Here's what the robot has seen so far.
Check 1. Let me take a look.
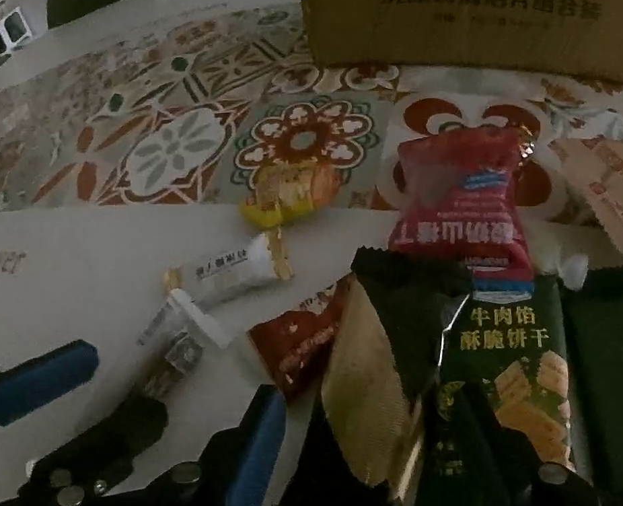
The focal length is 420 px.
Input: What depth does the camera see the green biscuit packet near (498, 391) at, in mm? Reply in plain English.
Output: From where the picture was taken, the green biscuit packet near (498, 391) is about 112 mm away.
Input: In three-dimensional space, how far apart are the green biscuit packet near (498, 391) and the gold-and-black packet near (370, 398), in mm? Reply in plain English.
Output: distance from the green biscuit packet near (498, 391) to the gold-and-black packet near (370, 398) is roughly 40 mm
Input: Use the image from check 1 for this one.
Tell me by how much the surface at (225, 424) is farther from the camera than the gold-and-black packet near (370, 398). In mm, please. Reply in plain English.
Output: Relative to the gold-and-black packet near (370, 398), the surface at (225, 424) is further back by 25 mm.
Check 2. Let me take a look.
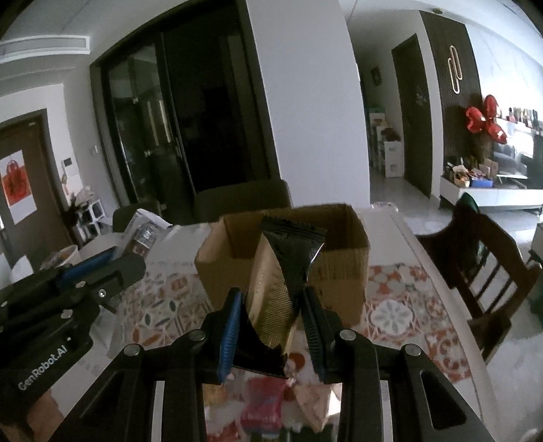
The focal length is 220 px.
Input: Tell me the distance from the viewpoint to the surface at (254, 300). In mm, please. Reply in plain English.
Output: The surface at (254, 300) sits 111 mm from the camera.
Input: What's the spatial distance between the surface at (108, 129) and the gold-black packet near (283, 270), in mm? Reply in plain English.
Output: The actual distance between the surface at (108, 129) and the gold-black packet near (283, 270) is close to 2241 mm.
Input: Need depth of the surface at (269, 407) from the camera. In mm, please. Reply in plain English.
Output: The surface at (269, 407) sits 193 mm from the camera.
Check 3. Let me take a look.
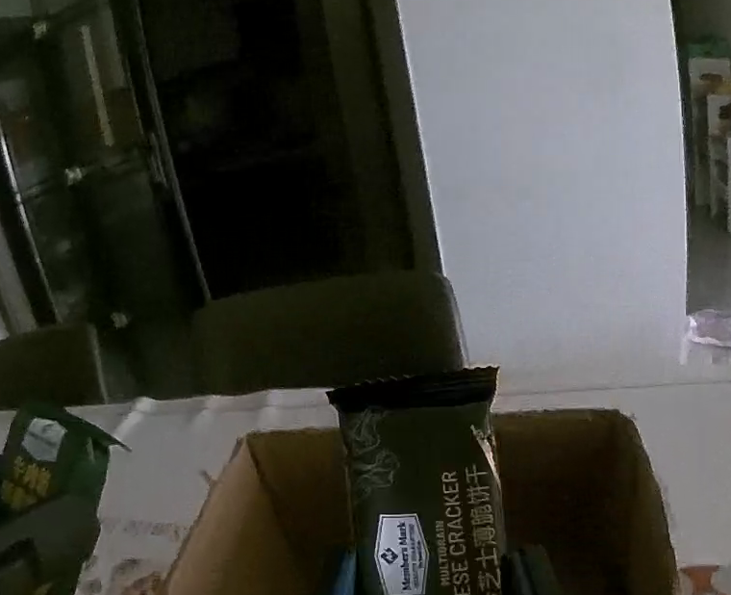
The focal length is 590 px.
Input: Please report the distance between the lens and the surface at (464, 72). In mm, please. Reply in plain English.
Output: As far as I can tell, the surface at (464, 72) is 1231 mm from the camera.
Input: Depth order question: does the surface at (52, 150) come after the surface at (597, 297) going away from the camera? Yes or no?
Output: yes
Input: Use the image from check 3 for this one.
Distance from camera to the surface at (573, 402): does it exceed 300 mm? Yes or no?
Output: yes
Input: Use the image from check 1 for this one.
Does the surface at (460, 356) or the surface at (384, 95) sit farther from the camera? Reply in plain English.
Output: For the surface at (460, 356) versus the surface at (384, 95), the deeper object is the surface at (384, 95).
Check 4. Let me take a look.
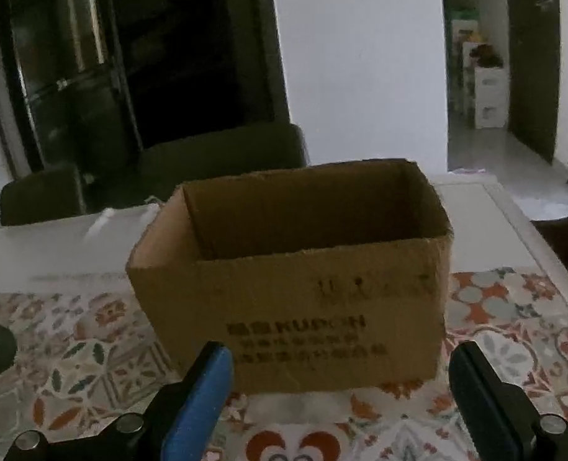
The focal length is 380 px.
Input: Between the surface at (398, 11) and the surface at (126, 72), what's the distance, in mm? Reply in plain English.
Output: Taking depth into account, the surface at (398, 11) and the surface at (126, 72) are 1154 mm apart.
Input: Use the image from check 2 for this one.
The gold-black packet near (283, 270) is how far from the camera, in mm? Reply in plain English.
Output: The distance between the lens and the gold-black packet near (283, 270) is 120 mm.
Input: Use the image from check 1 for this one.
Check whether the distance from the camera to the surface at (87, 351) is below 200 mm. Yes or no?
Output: yes
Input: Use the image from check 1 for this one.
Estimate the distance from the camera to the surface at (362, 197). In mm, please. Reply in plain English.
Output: The surface at (362, 197) sits 187 mm from the camera.
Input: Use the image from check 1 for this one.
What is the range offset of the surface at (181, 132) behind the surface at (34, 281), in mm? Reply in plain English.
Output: The distance from the camera to the surface at (181, 132) exceeds that to the surface at (34, 281) by 46 mm.
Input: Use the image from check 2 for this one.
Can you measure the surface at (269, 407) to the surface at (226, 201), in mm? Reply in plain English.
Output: The surface at (226, 201) lies at a distance from the surface at (269, 407) of about 690 mm.
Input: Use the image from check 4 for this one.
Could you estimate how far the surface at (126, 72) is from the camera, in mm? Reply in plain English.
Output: The estimated depth of the surface at (126, 72) from the camera is 1504 mm.
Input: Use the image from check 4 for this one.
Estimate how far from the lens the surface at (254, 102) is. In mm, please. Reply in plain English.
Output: The surface at (254, 102) is at a depth of 1519 mm.
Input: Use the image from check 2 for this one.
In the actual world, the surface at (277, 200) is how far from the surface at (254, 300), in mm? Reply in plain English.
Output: Measured in 3D, the distance from the surface at (277, 200) to the surface at (254, 300) is 666 mm.
